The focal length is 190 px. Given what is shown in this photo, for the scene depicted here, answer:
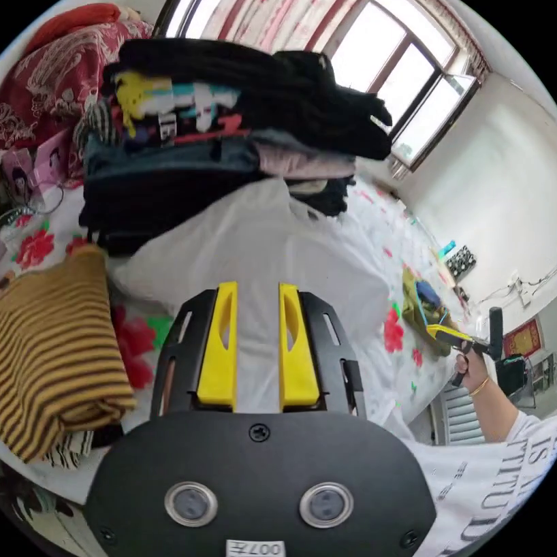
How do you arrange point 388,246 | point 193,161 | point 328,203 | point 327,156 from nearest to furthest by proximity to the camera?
point 193,161
point 327,156
point 328,203
point 388,246

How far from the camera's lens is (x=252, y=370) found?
0.372 m

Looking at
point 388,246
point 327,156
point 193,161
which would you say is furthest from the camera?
point 388,246

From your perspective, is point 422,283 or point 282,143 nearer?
point 282,143

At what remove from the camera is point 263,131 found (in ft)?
1.155

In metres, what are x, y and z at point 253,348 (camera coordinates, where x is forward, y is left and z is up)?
(0.393, 0.052, -0.150)

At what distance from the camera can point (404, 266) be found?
1032 mm

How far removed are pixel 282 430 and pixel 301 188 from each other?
2.011 feet

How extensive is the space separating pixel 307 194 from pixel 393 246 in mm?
821

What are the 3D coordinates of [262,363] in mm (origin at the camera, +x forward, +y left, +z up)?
(390, 33, -183)

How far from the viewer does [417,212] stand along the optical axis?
202.9 centimetres

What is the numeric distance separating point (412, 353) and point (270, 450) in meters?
0.845

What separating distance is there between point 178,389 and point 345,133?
55.8cm

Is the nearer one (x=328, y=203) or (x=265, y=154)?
(x=265, y=154)

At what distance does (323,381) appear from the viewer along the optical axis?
0.066 m

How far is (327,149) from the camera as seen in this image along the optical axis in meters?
0.416

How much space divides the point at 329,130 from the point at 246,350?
1.770ft

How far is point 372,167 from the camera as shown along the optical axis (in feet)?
6.125

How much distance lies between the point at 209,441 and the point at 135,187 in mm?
415

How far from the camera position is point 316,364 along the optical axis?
0.073 m

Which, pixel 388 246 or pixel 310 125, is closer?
pixel 310 125

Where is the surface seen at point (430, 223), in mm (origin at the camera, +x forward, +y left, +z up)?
(1921, -1898, 687)

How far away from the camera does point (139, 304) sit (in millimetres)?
346
